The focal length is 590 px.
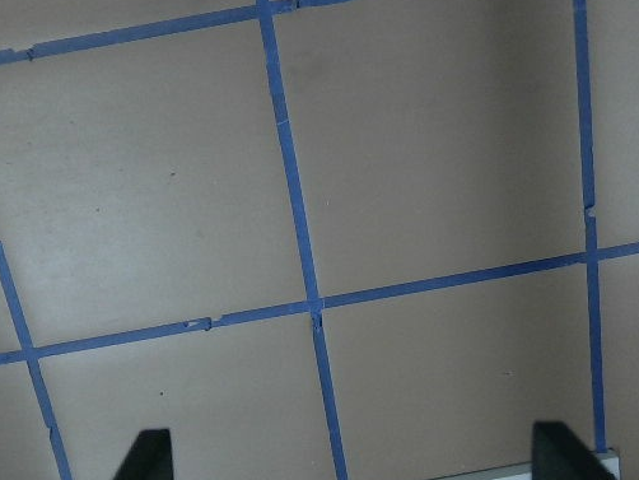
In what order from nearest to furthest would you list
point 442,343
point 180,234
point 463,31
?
point 463,31, point 180,234, point 442,343

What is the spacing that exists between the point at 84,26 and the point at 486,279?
382 mm

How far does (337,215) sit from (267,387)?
0.168 metres

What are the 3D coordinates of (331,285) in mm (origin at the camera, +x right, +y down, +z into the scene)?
(10, 39, 507)

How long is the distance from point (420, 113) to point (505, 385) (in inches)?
10.15

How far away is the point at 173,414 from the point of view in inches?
20.92

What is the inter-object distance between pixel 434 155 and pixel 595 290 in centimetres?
18.9

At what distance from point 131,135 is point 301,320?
0.681 feet

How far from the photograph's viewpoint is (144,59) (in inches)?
17.59

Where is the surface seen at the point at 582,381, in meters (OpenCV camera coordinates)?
(0.238, 0.128, 0.547)

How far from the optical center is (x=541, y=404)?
550mm

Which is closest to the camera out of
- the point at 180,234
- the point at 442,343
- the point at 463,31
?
the point at 463,31

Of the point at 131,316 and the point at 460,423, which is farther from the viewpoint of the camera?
the point at 460,423

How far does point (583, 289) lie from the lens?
20.51 inches

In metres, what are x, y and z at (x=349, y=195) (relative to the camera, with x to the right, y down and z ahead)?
(0.024, -0.037, 0.486)

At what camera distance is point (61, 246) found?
1.585 feet

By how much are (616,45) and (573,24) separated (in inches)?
1.55

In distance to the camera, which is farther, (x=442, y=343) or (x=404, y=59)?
(x=442, y=343)

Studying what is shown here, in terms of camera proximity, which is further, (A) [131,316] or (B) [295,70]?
(A) [131,316]

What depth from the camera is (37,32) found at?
43.7 cm

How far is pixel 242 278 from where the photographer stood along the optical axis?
1.640ft

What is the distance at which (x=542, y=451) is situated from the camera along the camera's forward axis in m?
0.141

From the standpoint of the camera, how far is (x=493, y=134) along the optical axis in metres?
0.479
